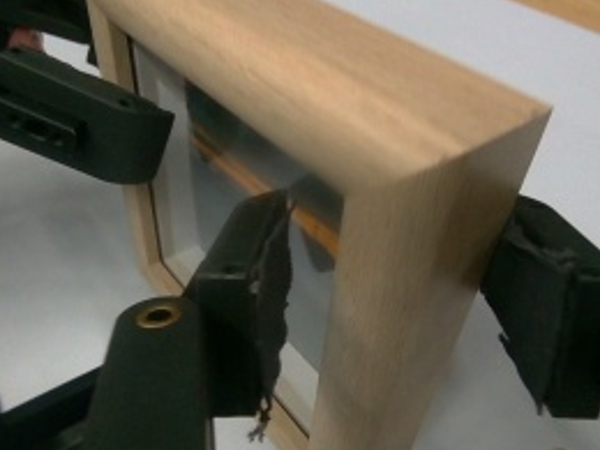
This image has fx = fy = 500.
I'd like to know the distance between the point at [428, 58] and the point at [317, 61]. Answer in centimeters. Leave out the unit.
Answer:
1.9
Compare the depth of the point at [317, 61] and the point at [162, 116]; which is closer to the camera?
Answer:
point at [317, 61]
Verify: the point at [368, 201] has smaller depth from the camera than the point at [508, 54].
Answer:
yes
